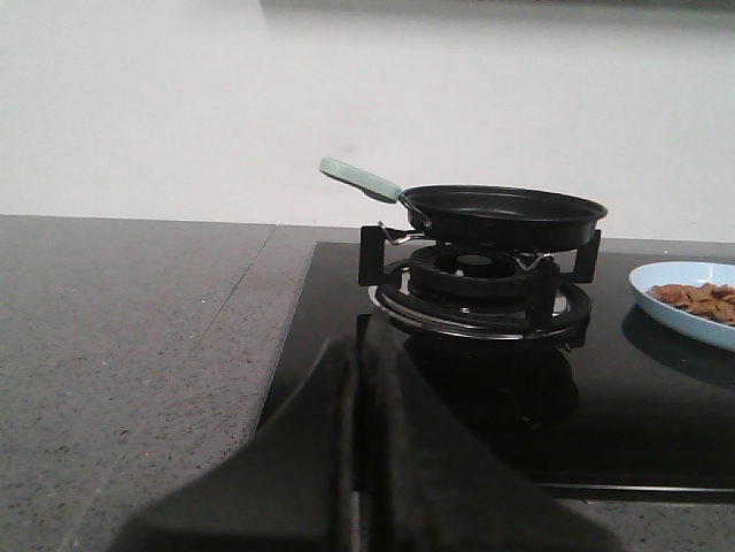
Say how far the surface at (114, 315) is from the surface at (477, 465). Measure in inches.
About 16.7 inches apart.
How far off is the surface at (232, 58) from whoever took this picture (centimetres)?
It's 69.3 centimetres away.
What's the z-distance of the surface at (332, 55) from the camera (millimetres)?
Roughly 693 millimetres.
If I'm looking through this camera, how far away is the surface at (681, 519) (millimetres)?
Approximately 245 millimetres.
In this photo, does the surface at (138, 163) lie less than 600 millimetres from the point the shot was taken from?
no
